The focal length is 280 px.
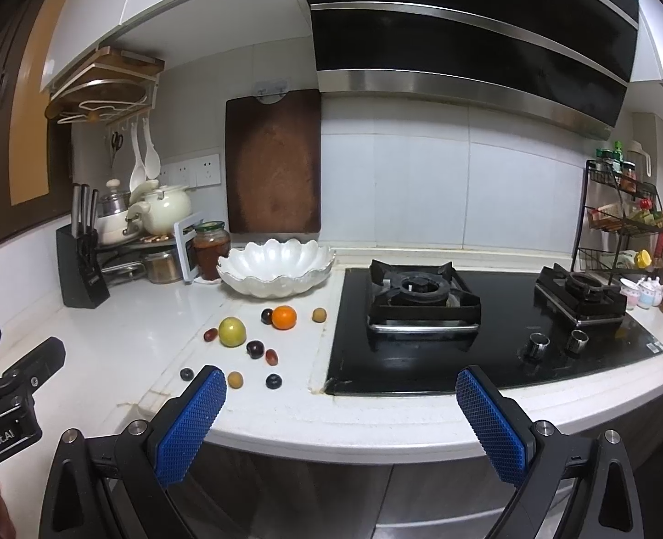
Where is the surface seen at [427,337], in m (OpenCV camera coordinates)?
(0.160, 0.113, 0.446)

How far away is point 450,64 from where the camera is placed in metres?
0.47

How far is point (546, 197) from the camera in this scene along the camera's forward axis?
2.157ft

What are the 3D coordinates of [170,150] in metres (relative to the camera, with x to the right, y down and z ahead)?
(-0.508, -0.380, 0.734)

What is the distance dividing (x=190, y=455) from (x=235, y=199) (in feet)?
2.48

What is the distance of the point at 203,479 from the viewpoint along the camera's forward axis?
1.307 feet

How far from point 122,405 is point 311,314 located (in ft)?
1.25

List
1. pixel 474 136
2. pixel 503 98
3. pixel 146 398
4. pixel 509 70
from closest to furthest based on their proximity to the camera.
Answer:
1. pixel 146 398
2. pixel 509 70
3. pixel 503 98
4. pixel 474 136

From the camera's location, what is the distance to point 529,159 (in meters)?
0.63

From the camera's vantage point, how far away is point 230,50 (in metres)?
0.60

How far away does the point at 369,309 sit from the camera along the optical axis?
0.48m

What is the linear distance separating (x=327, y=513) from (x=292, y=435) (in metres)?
0.29

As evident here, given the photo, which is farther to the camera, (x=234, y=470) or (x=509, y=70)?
(x=509, y=70)

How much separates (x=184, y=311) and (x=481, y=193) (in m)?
0.81

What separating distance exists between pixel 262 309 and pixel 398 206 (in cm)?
44.2

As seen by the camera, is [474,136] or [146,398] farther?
[474,136]

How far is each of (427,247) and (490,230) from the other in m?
0.20

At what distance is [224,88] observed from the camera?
2.142 feet

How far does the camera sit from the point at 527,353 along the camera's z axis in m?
0.36

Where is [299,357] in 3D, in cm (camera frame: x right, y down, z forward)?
(-5.0, 13.5, 41.8)

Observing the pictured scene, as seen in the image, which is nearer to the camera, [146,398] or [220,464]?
[146,398]

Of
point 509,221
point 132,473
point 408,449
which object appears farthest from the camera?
point 509,221

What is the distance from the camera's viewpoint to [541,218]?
26.94 inches
